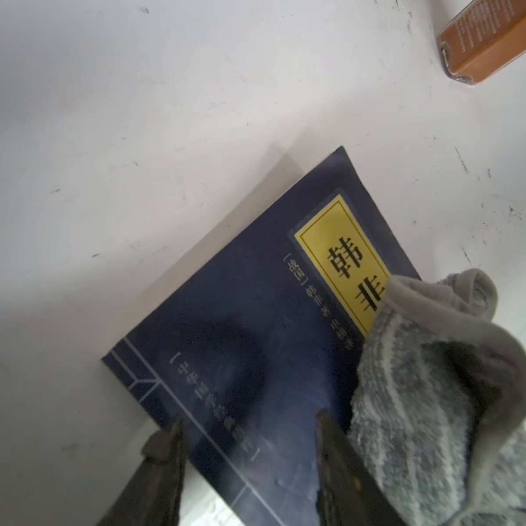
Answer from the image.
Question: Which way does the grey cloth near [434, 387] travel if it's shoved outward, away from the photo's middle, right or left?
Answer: Right

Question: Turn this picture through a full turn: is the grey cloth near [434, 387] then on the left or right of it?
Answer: Right

